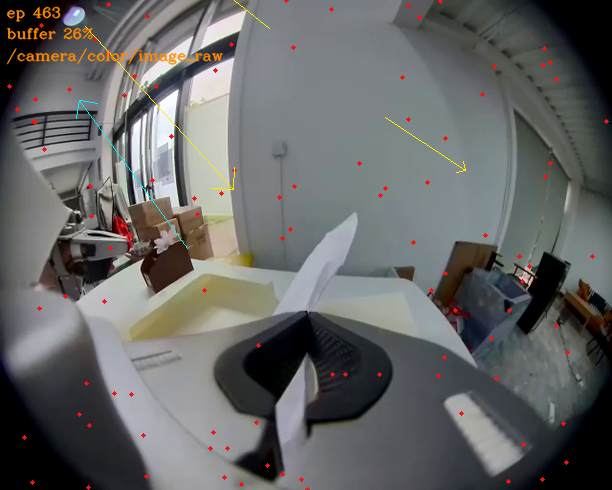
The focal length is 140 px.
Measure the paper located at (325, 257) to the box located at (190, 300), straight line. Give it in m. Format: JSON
{"result_m": 0.358}

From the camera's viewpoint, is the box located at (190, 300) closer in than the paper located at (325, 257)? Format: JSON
{"result": false}

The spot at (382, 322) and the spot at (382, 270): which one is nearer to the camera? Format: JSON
{"result": "spot at (382, 322)"}

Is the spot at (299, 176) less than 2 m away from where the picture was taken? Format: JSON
{"result": true}

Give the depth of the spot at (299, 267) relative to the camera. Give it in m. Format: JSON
{"result_m": 1.090}

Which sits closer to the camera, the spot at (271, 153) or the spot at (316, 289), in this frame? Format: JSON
{"result": "spot at (316, 289)"}

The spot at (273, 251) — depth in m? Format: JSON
{"result_m": 1.070}

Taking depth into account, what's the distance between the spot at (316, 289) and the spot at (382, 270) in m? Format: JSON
{"result_m": 1.039}

